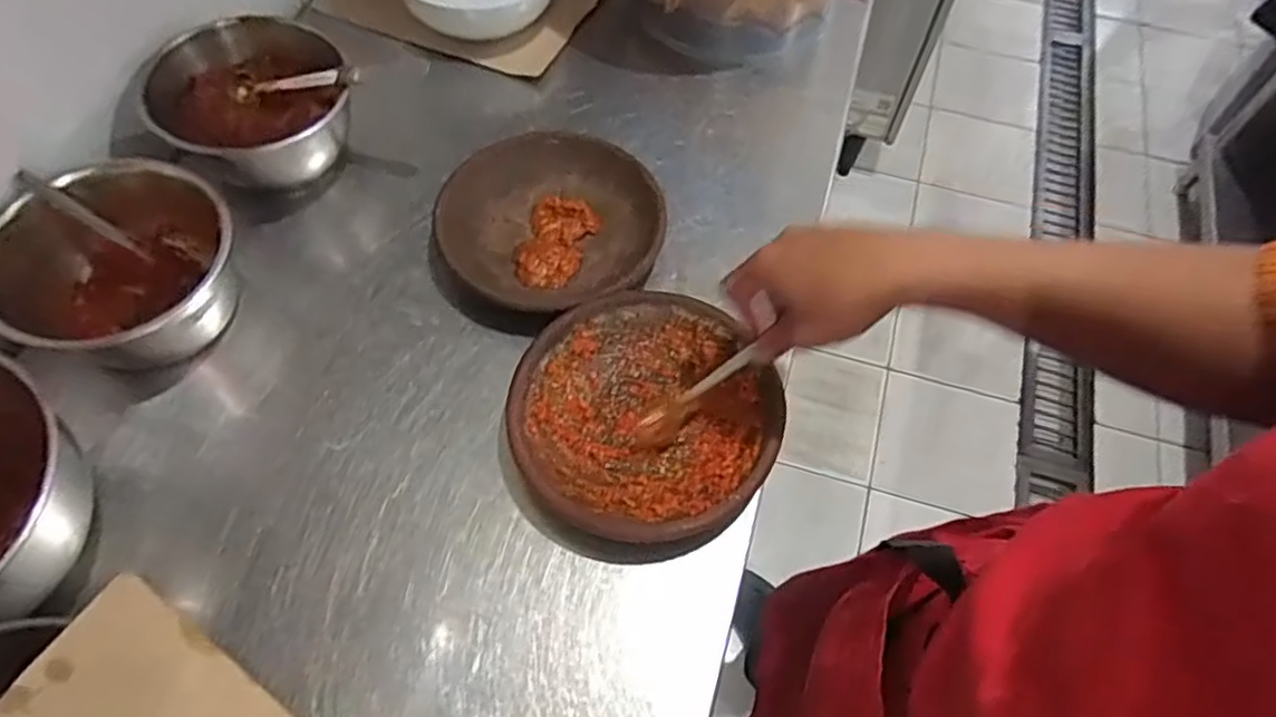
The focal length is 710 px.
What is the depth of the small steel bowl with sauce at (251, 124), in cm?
63.5
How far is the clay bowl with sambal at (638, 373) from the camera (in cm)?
55.2
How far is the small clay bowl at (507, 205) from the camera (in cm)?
63.5
